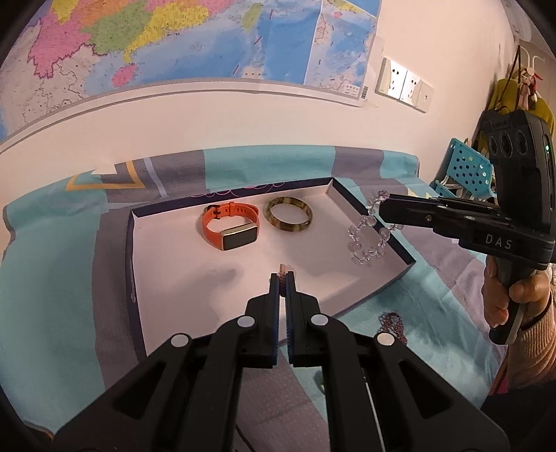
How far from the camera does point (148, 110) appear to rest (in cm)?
22.4

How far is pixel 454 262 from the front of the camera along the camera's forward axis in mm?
279

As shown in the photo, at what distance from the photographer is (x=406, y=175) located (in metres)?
0.537

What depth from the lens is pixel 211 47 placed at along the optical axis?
0.202 m

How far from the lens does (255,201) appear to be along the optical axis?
285mm

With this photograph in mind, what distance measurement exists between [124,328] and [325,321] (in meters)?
0.179

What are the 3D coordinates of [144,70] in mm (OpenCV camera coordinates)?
(-177, -202, 182)

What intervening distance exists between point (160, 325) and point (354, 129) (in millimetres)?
472

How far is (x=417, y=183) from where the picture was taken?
481 millimetres

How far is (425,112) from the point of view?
45.8cm

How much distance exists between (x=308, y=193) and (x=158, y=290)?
0.247 meters

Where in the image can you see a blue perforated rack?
(465,170)

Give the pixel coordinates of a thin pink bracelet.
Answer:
(282, 275)

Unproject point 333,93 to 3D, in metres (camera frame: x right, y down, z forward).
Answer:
(0.097, -0.240, 0.329)

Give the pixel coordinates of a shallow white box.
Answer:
[163, 277]

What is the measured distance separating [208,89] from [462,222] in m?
0.322

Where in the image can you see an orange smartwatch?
(229, 225)

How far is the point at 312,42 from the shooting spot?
0.246 m

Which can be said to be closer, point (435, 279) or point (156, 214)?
point (156, 214)

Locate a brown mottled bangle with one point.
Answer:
(287,217)

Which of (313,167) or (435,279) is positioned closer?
(435,279)
